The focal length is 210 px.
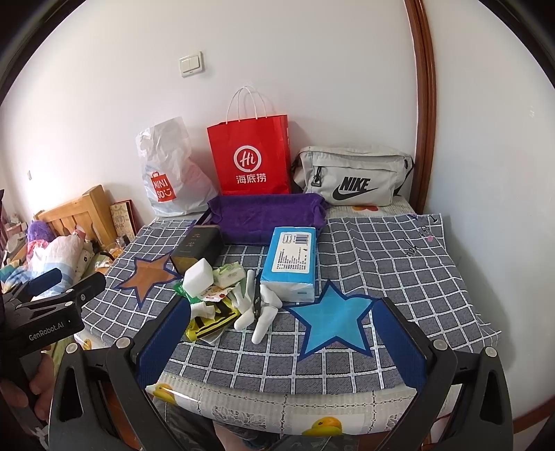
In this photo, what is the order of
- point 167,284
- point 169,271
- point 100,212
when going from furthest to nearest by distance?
point 100,212, point 169,271, point 167,284

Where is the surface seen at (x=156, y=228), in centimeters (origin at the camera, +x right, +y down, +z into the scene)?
(-41.9, -2.7, 63.0)

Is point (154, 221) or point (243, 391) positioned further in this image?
point (154, 221)

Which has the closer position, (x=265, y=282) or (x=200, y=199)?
(x=265, y=282)

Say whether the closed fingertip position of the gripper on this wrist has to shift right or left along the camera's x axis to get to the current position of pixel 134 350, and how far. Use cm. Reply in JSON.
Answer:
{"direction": "left", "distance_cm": 5.8}

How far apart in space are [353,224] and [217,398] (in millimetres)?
508

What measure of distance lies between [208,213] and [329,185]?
1.229 ft

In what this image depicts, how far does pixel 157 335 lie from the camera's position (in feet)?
0.23

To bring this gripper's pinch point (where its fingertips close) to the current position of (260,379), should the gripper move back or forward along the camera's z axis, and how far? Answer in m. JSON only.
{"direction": "forward", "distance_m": 0.127}

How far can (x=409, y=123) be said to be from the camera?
596mm

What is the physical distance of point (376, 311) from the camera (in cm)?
10.1

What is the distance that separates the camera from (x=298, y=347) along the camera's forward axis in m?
0.30

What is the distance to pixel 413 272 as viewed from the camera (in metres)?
0.39

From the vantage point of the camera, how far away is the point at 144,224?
939mm

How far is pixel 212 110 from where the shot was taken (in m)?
0.63

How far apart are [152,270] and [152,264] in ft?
0.09

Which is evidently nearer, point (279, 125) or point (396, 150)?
point (279, 125)

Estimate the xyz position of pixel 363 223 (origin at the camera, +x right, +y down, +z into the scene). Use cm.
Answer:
(22.4, -3.5, 55.8)

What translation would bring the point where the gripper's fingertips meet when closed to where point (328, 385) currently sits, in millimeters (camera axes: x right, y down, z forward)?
(64, 172, 111)

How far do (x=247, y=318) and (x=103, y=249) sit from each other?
1139mm

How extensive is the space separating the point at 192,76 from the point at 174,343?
819 mm

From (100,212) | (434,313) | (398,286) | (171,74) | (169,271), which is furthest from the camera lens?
(100,212)

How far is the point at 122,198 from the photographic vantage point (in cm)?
86.0

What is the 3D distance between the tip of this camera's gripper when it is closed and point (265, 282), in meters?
0.23

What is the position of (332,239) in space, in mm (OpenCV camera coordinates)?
(122, 8, 514)

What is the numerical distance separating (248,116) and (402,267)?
65.2 centimetres

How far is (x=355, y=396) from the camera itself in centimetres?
22.2
